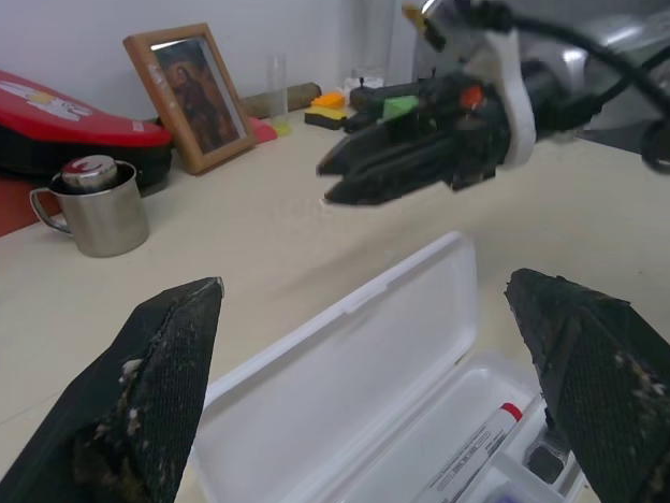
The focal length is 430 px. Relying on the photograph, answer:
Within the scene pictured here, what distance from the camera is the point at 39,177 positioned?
16.59 inches

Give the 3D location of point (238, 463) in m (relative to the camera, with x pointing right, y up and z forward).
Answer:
(-0.043, -0.096, 0.190)

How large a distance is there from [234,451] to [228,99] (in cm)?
52.9

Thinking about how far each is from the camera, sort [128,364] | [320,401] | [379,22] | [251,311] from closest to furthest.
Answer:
[128,364]
[320,401]
[251,311]
[379,22]

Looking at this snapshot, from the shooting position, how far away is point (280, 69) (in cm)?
63.4

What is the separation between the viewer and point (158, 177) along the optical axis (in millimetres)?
519

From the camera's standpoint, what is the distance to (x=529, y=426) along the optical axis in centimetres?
25.7

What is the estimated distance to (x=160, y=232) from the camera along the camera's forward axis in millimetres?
445

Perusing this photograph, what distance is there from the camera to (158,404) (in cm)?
6.6

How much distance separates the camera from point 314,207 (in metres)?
0.487

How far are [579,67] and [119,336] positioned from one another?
0.249 meters

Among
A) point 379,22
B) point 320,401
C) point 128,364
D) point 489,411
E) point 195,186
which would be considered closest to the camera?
point 128,364

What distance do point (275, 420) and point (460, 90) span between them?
19.4 centimetres

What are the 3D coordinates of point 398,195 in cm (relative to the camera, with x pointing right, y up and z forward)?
(3.4, 3.0, 22.7)

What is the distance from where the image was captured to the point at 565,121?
231 mm

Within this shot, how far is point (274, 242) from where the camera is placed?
0.430m

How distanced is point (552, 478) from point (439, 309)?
0.364 ft

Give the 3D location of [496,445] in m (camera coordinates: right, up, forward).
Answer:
(0.096, -0.116, 0.250)

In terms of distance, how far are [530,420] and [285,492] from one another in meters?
0.155

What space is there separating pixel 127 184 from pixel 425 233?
0.295 m

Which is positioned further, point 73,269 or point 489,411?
point 73,269

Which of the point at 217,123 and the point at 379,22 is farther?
the point at 379,22

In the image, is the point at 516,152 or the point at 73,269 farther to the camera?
the point at 73,269
